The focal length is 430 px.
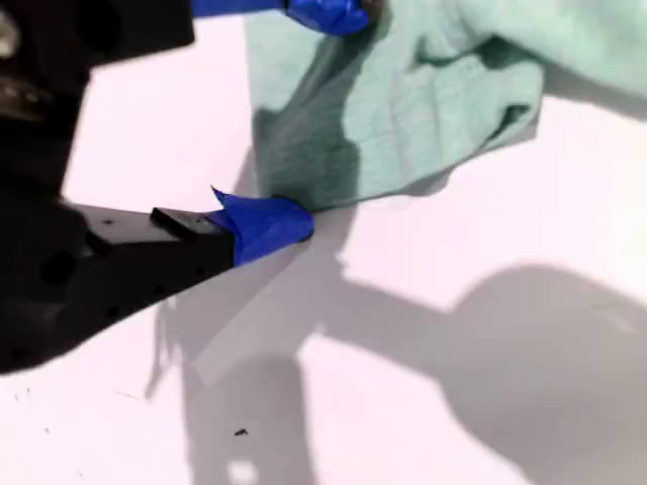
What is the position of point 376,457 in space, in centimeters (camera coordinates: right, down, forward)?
(0.7, 5.9, 10.7)

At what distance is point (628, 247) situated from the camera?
7.9 centimetres

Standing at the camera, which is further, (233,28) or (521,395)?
(233,28)

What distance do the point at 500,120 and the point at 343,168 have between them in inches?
1.58

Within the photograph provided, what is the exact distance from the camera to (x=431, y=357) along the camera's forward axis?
0.10 meters

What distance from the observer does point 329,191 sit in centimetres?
11.4

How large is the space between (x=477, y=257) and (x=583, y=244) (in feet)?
0.07

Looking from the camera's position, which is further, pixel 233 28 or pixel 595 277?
pixel 233 28

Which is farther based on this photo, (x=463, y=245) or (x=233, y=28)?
(x=233, y=28)

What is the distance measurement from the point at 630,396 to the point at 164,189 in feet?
0.48

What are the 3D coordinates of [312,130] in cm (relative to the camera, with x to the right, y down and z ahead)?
(-0.9, -3.0, 11.4)

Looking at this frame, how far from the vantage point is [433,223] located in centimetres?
9.9

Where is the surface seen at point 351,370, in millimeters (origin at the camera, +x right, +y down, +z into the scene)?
(1, 38, 111)

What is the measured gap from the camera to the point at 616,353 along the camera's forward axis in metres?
0.08

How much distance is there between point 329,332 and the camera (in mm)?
115

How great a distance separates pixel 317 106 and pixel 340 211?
3.0cm

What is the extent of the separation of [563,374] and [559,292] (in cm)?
1.7

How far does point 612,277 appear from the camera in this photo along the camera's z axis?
0.08 m

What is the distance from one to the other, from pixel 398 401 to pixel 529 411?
29mm

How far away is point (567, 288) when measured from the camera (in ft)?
0.28

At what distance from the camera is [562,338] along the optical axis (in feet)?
0.28
